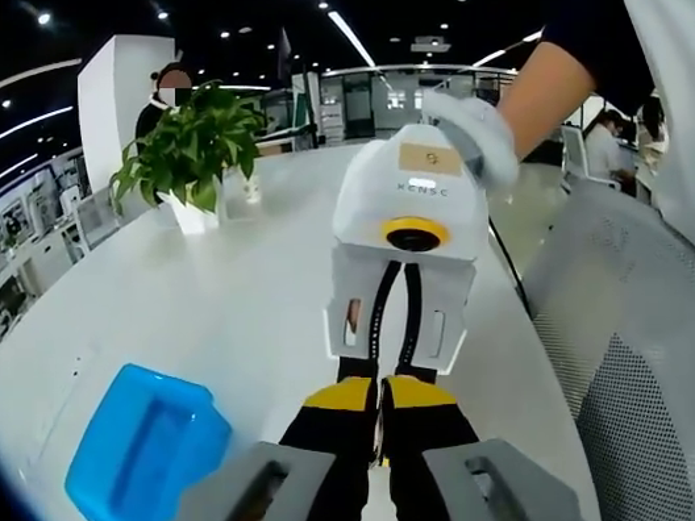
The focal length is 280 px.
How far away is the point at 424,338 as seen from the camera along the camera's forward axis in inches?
5.69

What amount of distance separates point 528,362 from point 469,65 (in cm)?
651.6

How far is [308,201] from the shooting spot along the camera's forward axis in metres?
0.688

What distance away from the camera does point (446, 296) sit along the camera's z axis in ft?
0.487

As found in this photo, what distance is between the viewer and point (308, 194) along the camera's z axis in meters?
0.751

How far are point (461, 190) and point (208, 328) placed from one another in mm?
328

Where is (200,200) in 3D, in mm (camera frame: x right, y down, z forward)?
(-305, -119, 507)

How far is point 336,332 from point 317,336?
141 millimetres

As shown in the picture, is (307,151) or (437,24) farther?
(437,24)

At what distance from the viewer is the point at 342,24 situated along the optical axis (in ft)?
10.193

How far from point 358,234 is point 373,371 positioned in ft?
0.250

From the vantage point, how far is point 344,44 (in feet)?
13.338

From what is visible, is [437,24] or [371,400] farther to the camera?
[437,24]

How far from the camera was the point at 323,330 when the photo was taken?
29.2 cm

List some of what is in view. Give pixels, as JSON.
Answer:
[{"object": "grey mesh chair", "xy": [648, 371]}]

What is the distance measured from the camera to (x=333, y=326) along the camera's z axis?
15.4 cm

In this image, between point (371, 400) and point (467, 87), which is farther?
point (467, 87)

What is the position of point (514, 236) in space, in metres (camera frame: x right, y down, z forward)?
(1.428, -0.206, 2.083)
